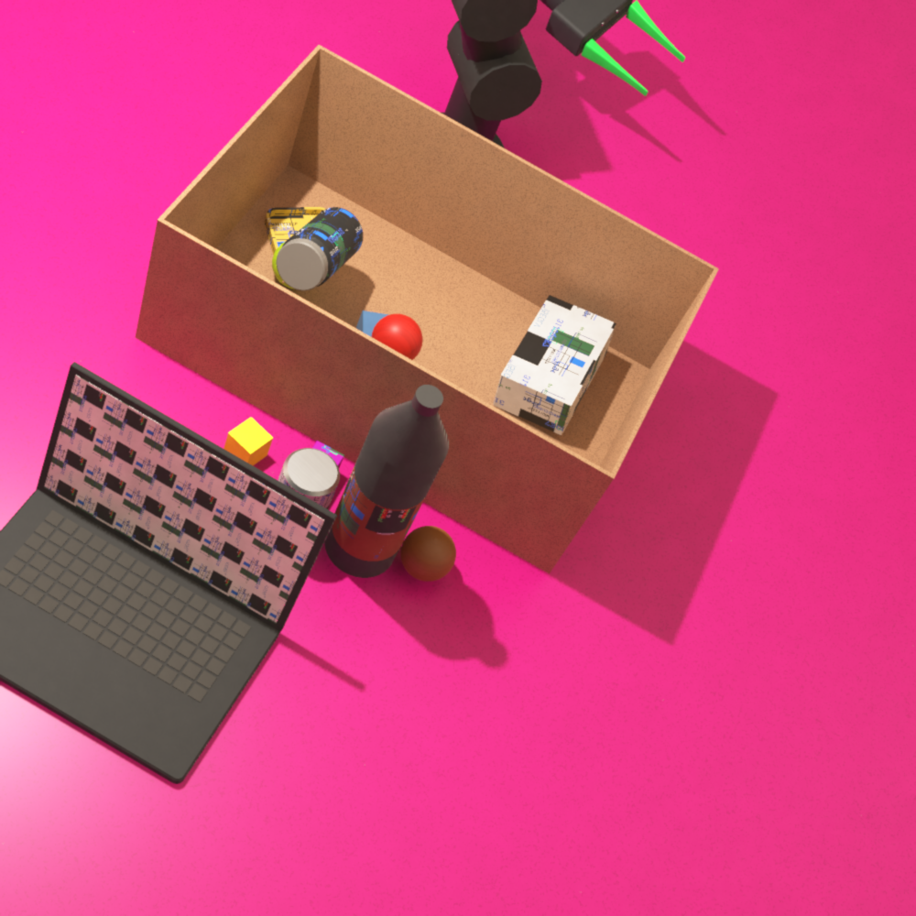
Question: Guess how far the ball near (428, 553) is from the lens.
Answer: 1.77 m

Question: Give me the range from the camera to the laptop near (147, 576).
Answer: 1.70 m

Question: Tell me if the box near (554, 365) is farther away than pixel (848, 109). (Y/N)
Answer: N

